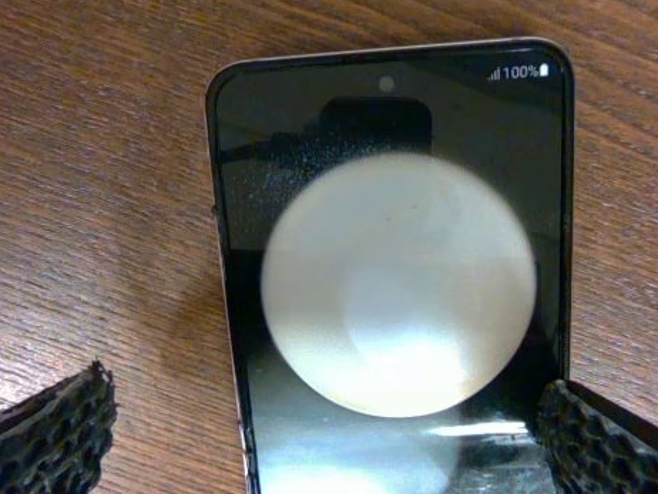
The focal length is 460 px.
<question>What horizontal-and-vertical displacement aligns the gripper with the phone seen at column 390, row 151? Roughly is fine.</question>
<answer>right: 1 cm; up: 5 cm</answer>
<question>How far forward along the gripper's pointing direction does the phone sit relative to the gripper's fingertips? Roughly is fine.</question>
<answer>2 cm</answer>
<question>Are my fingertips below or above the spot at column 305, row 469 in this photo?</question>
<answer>above</answer>
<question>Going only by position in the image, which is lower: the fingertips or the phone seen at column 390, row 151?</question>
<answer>the fingertips</answer>
